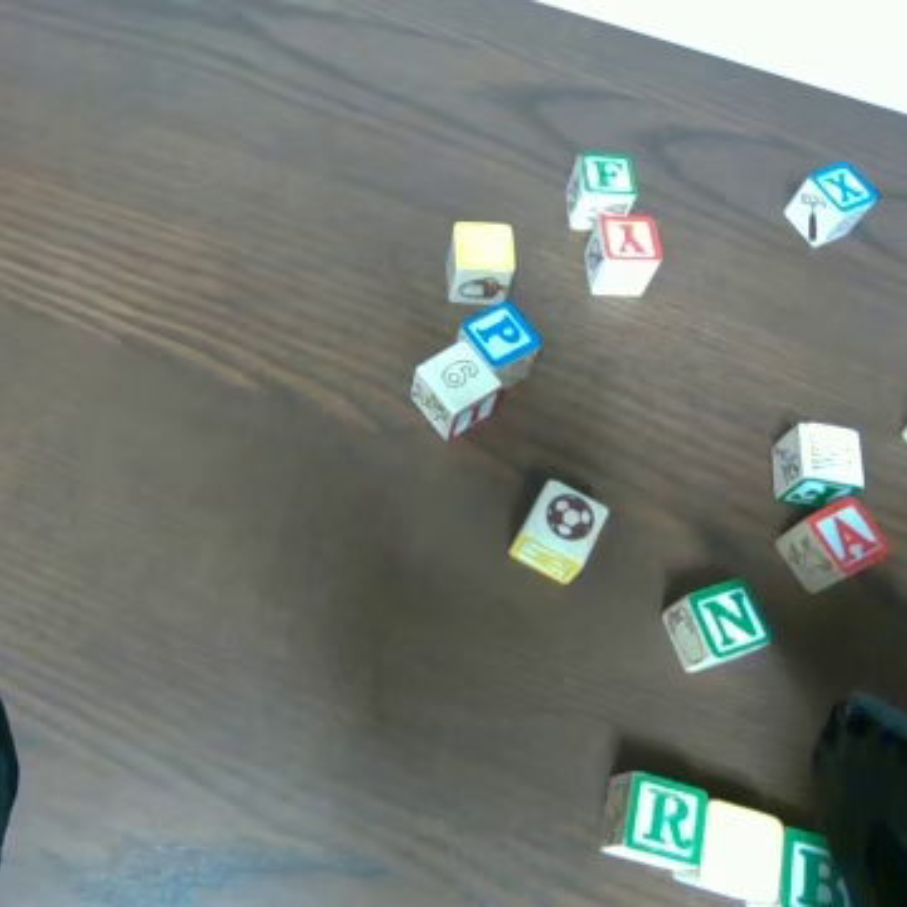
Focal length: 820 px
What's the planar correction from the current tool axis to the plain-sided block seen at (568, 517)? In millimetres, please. right: 69 mm, down: 110 mm
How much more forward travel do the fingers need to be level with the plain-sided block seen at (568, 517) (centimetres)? about 23.8 cm
